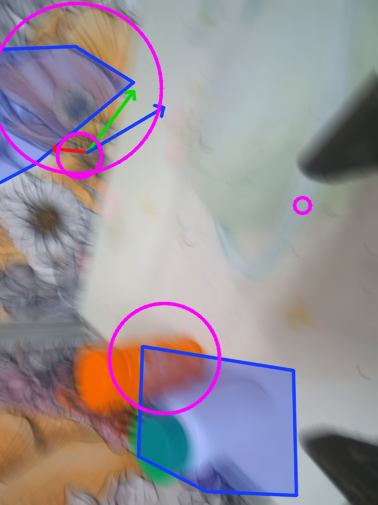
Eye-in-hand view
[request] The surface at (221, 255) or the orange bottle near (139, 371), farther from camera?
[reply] The surface at (221, 255)
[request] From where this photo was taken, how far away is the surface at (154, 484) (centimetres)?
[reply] 23.1 cm
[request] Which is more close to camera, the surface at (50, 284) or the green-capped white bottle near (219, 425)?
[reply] The green-capped white bottle near (219, 425)
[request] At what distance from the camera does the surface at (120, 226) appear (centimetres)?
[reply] 39.0 cm
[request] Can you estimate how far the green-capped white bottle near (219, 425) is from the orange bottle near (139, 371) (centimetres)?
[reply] 7.2 cm
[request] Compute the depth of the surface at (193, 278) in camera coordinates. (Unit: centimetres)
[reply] 28.4 cm
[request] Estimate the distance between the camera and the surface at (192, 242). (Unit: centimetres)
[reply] 29.4 cm
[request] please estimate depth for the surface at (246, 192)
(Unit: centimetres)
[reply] 25.9 cm
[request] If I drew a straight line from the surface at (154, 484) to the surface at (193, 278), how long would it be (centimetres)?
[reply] 22.3 cm
